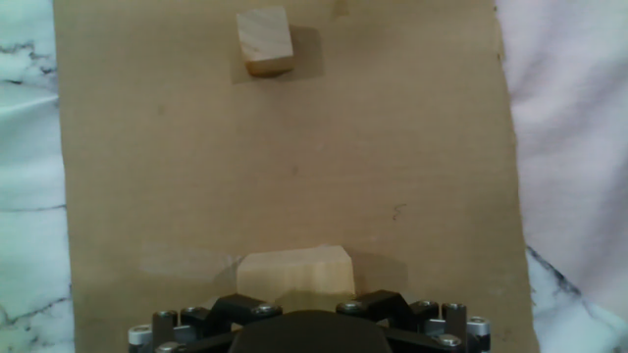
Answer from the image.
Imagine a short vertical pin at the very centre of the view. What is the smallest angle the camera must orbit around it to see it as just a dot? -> 3°
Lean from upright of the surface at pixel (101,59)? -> 89°
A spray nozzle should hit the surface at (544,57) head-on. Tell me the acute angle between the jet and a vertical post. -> 0°
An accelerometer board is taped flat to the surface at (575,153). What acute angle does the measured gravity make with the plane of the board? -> 89°
